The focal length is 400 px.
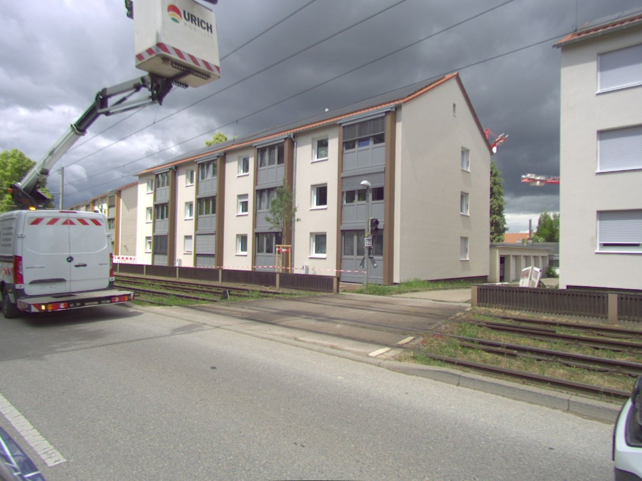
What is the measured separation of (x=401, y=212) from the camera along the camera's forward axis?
18.6m

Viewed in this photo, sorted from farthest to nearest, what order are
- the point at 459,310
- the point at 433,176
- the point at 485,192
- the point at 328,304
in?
the point at 485,192, the point at 433,176, the point at 328,304, the point at 459,310

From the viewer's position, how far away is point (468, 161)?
971 inches

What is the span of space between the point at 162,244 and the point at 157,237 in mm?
1339

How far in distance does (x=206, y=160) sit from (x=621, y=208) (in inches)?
960

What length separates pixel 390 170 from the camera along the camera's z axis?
1850cm

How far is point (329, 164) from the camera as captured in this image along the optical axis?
21.6 metres

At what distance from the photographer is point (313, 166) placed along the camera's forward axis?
22.4 metres

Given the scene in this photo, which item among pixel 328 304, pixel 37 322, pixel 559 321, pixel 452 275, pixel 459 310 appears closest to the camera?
pixel 37 322

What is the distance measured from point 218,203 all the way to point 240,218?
2.26 m

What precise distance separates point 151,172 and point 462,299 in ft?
101

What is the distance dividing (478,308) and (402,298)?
3529 millimetres

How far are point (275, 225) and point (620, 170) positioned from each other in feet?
45.2

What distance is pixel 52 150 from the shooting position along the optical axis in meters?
9.27

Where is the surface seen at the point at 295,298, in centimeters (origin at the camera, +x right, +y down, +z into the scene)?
(-77, 172, 1218)

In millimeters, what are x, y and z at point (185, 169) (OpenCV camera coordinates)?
(-10920, -5577, 32118)

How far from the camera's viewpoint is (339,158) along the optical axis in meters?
20.5

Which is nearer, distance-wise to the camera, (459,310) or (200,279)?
(459,310)

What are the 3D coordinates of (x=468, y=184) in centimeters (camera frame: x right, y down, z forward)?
(893, -330, 2439)

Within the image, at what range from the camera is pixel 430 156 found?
68.4 ft

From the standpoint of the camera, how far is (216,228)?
27934 millimetres

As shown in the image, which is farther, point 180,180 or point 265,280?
point 180,180

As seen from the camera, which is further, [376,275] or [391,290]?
[376,275]
